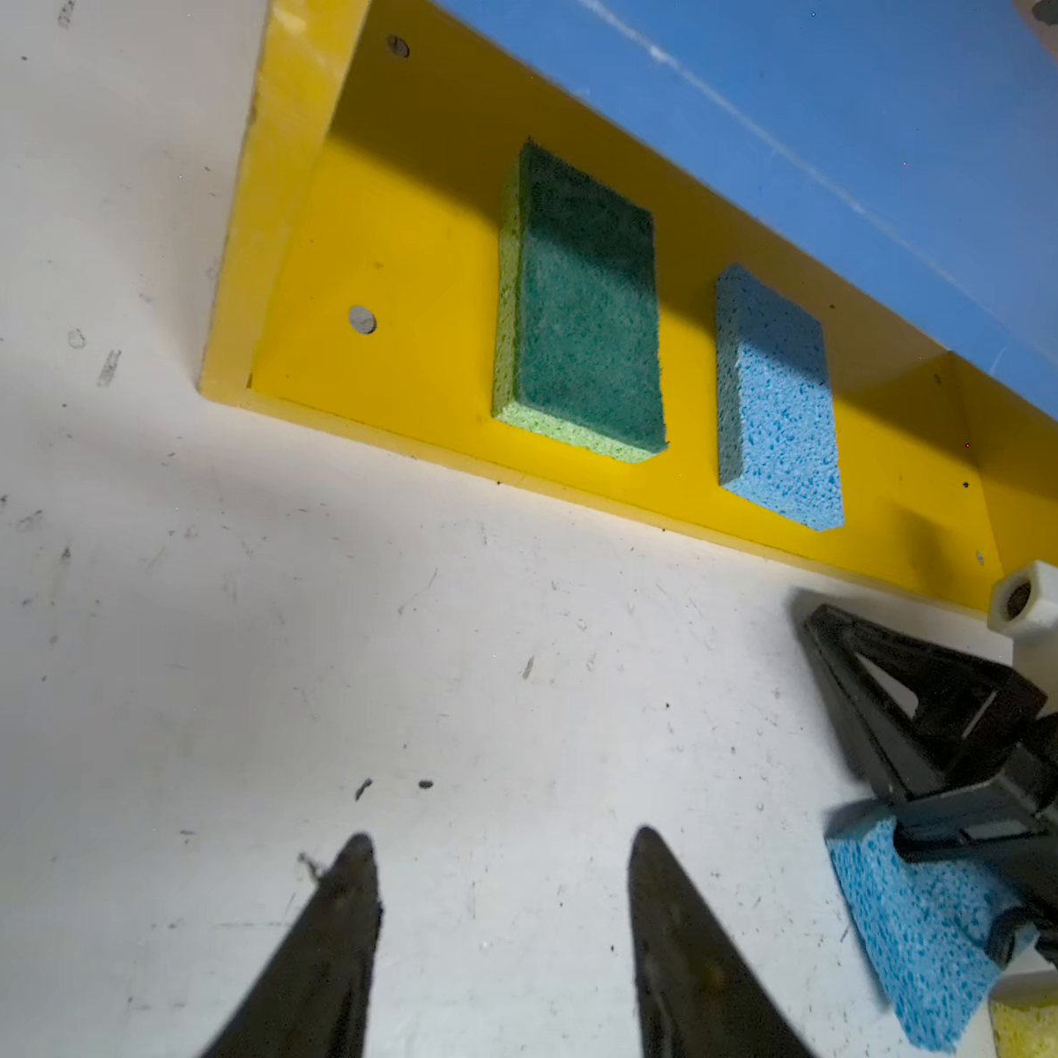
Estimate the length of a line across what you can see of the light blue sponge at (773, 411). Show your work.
Actual size ≈ 11.9 cm
Endpoints: (762, 284), (783, 516)
Size in pixels = √((783 − 762)² + (516 − 284)²) = 233 px
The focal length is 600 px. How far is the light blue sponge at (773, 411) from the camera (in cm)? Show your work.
Depth = focal length × actual size / size in pixels = 600 × 11.9 / 233 = 30.6 cm
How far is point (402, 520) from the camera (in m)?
0.205
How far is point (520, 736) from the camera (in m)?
0.206
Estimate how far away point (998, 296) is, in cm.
14.0
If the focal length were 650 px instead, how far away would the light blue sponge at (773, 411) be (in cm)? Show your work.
Depth = focal length × actual size / size in pixels = 650 × 11.9 / 233 = 33.2 cm
